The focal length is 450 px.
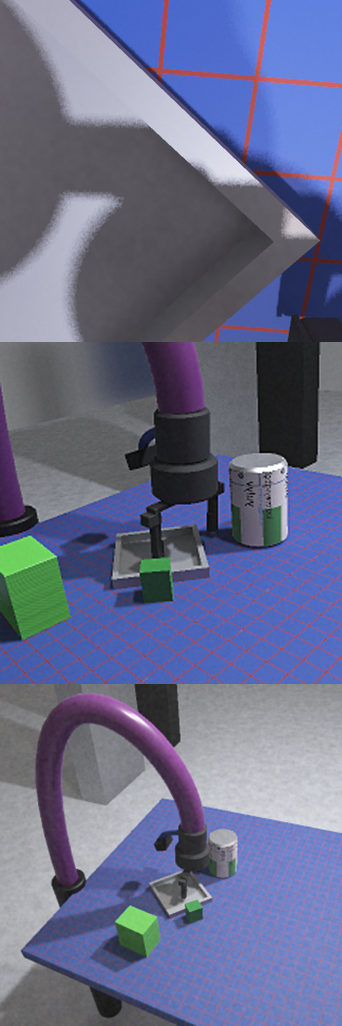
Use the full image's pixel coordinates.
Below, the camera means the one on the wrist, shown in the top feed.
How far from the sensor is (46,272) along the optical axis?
11.4 cm

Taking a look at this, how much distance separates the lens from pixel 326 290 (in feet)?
0.401

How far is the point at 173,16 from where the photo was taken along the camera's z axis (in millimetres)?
101

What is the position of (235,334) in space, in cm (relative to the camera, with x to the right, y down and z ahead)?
(1.8, 4.6, 12.5)

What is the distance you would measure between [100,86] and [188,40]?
2.2 cm

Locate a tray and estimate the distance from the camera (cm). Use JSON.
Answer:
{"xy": [43, 195], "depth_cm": 10.8}

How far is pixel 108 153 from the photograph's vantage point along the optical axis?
0.106 meters

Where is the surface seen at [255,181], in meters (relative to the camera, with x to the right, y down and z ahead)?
(0.018, 0.002, 0.097)

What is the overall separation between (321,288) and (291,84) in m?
0.055

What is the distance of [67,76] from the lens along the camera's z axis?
100 mm

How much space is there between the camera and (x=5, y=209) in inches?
4.27

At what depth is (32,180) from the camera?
10.7 centimetres

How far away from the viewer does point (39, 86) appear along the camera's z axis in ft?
0.330
